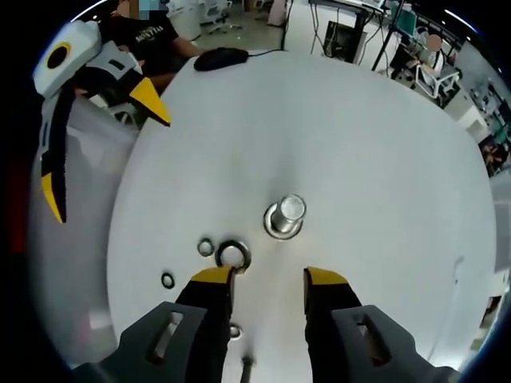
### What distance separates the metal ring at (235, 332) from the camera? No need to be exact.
About 0.13 m

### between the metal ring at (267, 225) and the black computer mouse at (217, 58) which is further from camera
The black computer mouse

